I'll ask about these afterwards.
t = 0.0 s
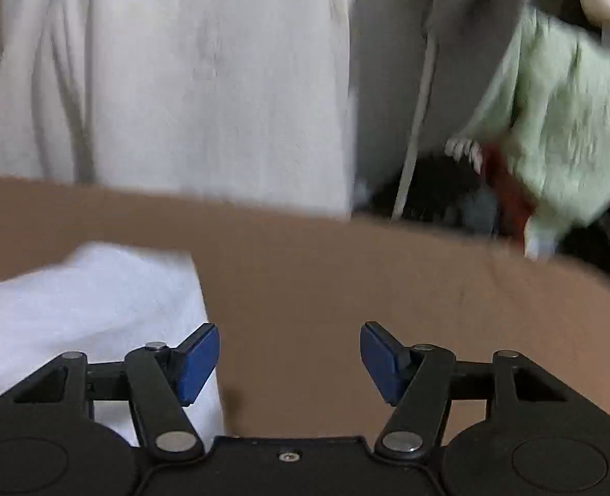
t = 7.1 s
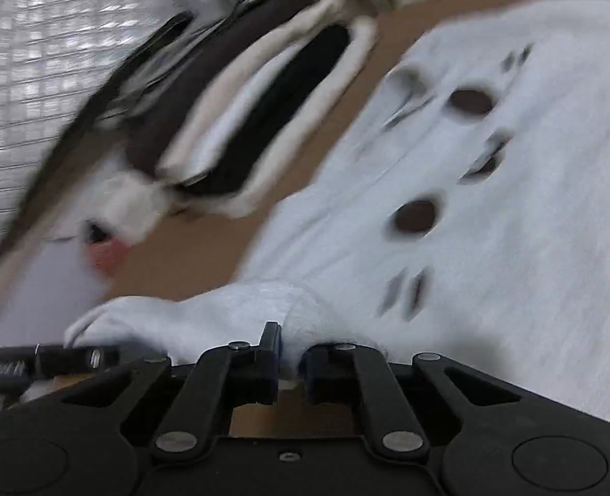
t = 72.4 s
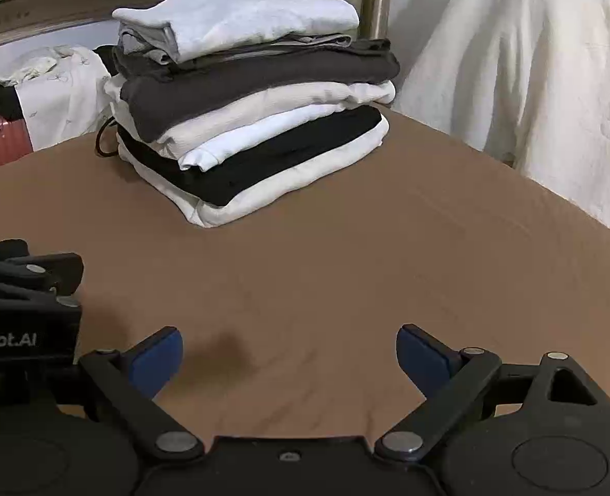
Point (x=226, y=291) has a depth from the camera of 15.0 inches.
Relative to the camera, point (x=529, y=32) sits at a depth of 26.9 inches.
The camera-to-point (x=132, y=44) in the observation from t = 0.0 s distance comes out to 21.4 inches.
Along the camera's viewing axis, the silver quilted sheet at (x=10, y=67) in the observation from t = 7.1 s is 28.9 inches out.
